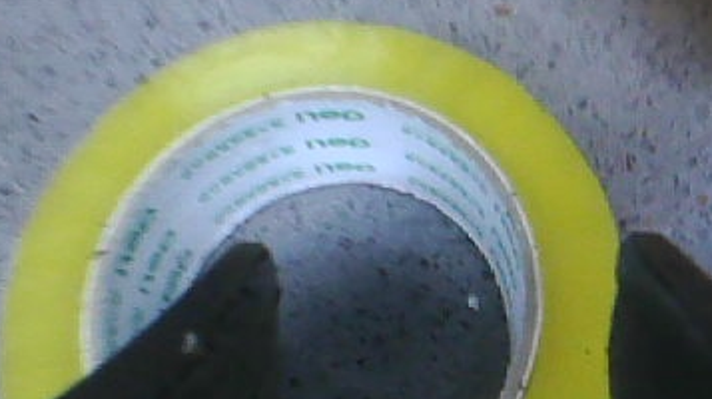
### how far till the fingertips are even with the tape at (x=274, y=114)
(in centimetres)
8.3 cm

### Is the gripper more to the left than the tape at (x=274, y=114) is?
no

